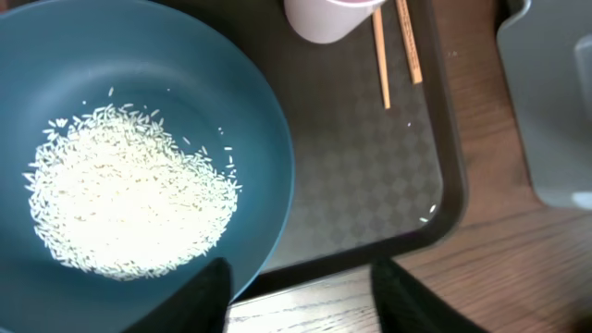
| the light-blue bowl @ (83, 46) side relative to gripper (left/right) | left |
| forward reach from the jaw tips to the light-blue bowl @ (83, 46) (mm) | 137 |
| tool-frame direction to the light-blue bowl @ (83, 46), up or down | up |
